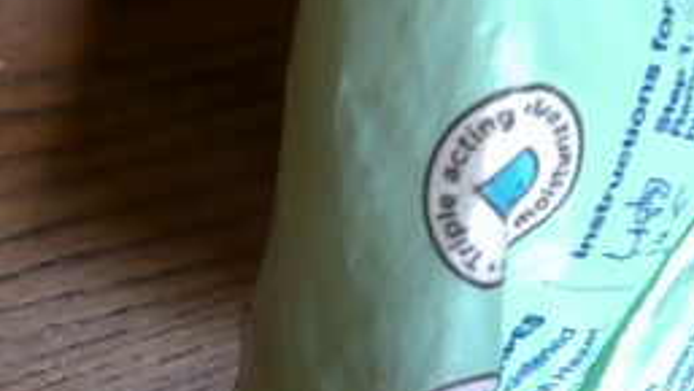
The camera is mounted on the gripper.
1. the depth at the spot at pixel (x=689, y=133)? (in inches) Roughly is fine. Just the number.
3
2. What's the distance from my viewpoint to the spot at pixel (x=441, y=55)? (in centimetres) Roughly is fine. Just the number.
6
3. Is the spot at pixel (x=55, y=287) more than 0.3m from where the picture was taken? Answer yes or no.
No.
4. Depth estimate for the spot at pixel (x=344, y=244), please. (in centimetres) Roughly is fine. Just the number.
6
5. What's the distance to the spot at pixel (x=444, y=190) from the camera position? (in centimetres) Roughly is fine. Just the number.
6
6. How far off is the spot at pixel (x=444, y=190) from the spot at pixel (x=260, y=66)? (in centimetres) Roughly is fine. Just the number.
6
